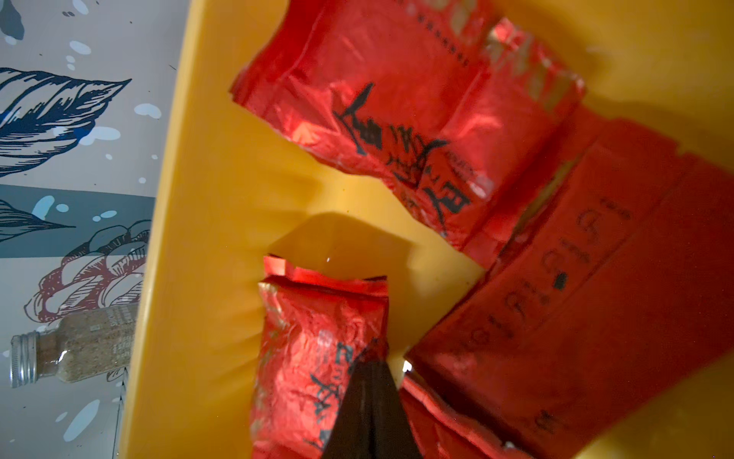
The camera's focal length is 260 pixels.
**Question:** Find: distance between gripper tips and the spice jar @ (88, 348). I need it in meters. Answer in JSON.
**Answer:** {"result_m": 0.306}

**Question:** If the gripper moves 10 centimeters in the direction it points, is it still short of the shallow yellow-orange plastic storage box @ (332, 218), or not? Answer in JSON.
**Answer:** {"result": false}

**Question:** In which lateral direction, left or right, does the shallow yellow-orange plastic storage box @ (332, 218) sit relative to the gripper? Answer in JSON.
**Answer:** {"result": "left"}

